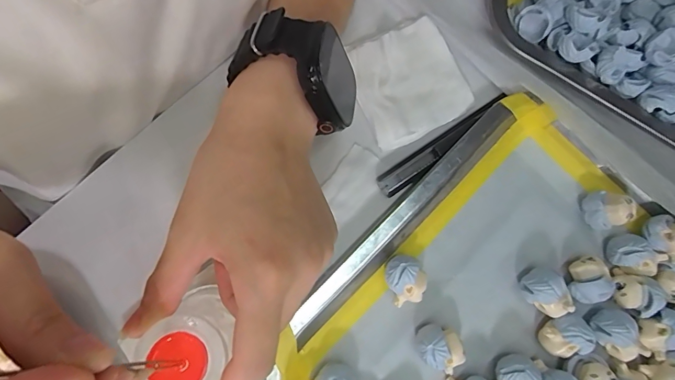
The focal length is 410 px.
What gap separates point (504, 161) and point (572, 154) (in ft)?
0.15

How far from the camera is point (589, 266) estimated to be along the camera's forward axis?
242 millimetres

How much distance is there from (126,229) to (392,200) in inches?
6.63

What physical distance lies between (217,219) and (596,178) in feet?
0.80

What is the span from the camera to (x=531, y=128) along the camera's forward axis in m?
0.27

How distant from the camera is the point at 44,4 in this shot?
148mm

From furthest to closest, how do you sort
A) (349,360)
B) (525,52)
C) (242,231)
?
(525,52) → (349,360) → (242,231)

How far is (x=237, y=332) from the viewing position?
163mm

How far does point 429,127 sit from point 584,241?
0.411 ft

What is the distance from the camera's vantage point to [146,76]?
210 millimetres

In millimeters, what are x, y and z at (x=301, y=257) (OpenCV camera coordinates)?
(-16, 29, 173)

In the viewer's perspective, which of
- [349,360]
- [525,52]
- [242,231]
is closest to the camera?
[242,231]

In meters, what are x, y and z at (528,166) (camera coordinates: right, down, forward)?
(0.128, -0.016, 0.273)

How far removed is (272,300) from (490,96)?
0.674ft

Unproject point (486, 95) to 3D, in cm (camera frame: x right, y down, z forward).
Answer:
(10.2, -6.5, 27.8)

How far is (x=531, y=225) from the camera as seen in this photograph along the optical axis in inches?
10.29

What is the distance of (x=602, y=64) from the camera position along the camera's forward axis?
0.26 metres

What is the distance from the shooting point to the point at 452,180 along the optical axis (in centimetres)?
25.4

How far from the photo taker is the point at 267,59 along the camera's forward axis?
0.619 feet

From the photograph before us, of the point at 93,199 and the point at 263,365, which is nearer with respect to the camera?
the point at 263,365

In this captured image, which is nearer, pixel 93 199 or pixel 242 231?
pixel 242 231

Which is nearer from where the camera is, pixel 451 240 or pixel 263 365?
pixel 263 365

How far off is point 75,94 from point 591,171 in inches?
11.92
